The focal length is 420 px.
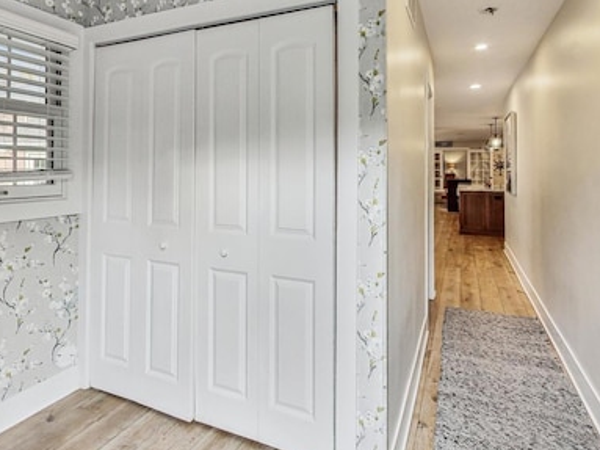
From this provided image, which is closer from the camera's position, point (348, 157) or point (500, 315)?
point (348, 157)

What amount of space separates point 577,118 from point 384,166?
168cm

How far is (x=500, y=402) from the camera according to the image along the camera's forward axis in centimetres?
252

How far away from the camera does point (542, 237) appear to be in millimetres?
3879

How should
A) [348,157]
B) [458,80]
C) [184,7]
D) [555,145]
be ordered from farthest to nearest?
[458,80]
[555,145]
[184,7]
[348,157]

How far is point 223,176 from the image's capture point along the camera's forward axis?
80.8 inches

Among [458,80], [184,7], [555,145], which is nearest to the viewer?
[184,7]

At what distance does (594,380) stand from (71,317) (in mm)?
2952

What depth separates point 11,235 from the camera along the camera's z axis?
6.74 feet

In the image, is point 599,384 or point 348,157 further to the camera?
point 599,384

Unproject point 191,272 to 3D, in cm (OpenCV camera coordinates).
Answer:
(-57, 24, 215)

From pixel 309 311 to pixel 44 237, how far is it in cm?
153

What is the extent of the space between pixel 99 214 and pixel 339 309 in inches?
60.0

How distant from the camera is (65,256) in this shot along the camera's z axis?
2.35 metres

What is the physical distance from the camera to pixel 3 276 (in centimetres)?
203

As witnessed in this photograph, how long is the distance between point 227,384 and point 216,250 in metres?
0.68

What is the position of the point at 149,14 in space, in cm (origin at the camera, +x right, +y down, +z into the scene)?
(-82, -113, 218)

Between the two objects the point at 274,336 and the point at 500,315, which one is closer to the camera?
the point at 274,336

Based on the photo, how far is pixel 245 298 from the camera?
2042 mm

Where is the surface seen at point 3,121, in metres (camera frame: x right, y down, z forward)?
(-1.43, -0.50, 1.90)

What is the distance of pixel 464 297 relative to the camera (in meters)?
4.67

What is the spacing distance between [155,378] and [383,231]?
149 cm

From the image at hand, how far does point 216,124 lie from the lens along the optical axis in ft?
6.73
